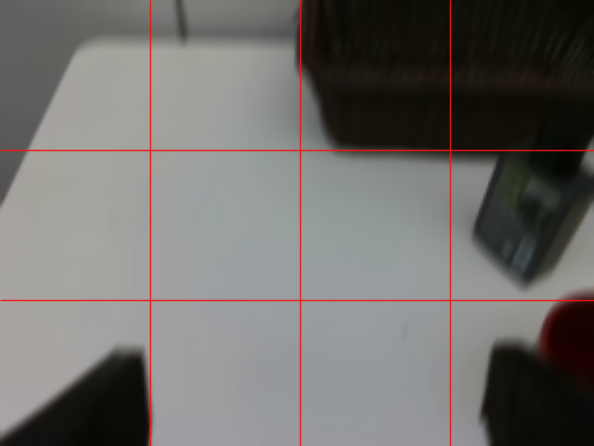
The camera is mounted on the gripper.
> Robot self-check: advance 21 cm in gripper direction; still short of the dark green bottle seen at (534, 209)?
yes
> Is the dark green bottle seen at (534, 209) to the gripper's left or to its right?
right
